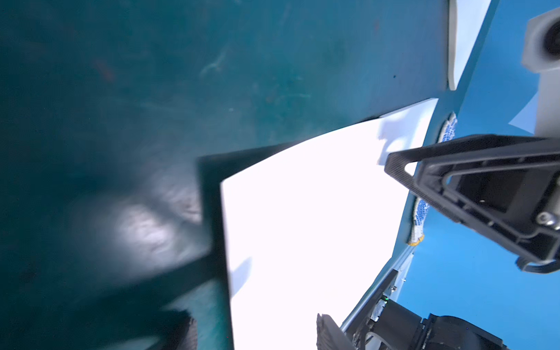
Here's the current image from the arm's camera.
Out of the spot at pixel (470, 221) and the spot at pixel (155, 296), which is closer in? Return JSON. -> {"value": "spot at pixel (155, 296)"}
Which lies at a shorter distance from the camera: the spot at pixel (226, 239) or the spot at pixel (37, 258)? Return JSON. -> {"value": "spot at pixel (37, 258)"}
i need the depth for the spot at pixel (322, 217)
(Unit: cm) Return JSON. -> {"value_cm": 14.7}
Are the camera and the spot at pixel (198, 108) separated by more than 4 centimetres? Return JSON. -> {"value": true}
How far does the spot at pixel (429, 63) lie from the point of view of this shot in cm? Return JSON. -> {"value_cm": 22.7}
How distant is the spot at pixel (429, 63) from the spot at pixel (155, 296) in cm? Return JSON. -> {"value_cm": 26.8}
how far the spot at pixel (322, 217) from the spot at pixel (37, 258)
(Unit: cm) Return JSON. -> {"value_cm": 13.0}
